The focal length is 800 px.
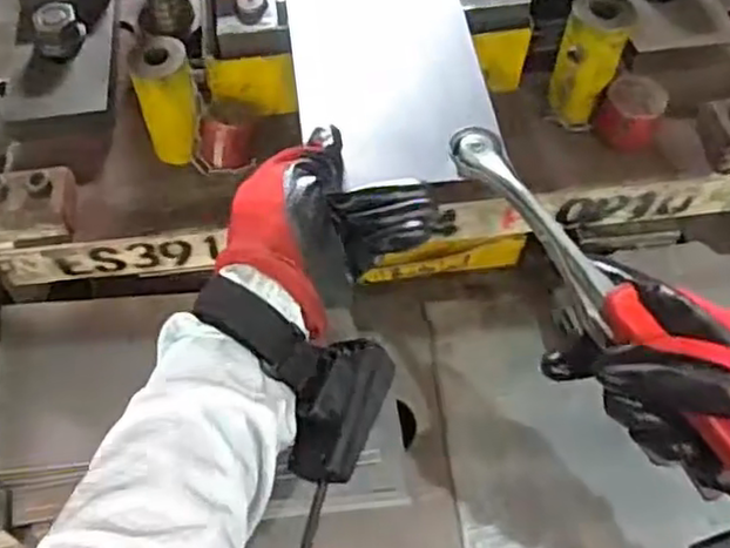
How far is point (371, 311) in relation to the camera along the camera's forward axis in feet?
2.17

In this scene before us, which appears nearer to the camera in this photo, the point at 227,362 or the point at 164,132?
the point at 227,362

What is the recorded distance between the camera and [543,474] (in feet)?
1.98

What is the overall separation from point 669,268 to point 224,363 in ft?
1.29

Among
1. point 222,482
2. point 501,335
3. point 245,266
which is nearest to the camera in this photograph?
point 222,482

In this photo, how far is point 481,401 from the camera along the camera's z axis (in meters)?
0.64

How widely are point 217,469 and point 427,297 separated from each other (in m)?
0.35

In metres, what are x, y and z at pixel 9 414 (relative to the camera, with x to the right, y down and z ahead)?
(-0.244, 0.096, 0.544)

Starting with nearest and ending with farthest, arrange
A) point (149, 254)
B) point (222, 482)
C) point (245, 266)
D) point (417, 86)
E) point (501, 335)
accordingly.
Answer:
point (222, 482)
point (245, 266)
point (417, 86)
point (149, 254)
point (501, 335)

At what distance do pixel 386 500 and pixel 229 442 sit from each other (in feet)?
0.86

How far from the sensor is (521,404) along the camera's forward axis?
634 mm

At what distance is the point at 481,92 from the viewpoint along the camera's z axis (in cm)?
50.7

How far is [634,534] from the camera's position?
0.60 metres

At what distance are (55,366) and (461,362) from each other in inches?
12.13

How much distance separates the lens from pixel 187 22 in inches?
23.63

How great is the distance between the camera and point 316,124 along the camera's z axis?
492mm

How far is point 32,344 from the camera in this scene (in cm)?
56.8

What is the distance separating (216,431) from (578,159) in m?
0.37

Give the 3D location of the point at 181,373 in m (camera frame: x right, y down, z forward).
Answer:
(-0.083, 0.044, 0.363)

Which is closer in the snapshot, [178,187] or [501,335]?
[178,187]

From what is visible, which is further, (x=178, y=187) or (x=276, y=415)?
(x=178, y=187)

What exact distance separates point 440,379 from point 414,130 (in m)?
0.23

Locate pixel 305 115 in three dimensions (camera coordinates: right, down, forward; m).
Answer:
(-0.038, -0.101, 0.497)
